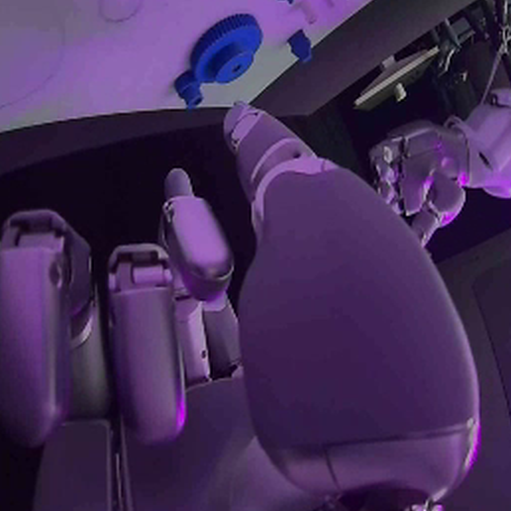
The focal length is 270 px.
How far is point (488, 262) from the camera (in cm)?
195.4
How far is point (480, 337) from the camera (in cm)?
144.0
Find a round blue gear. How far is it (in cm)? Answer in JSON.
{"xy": [228, 46], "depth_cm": 18.4}
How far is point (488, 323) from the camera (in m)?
1.477
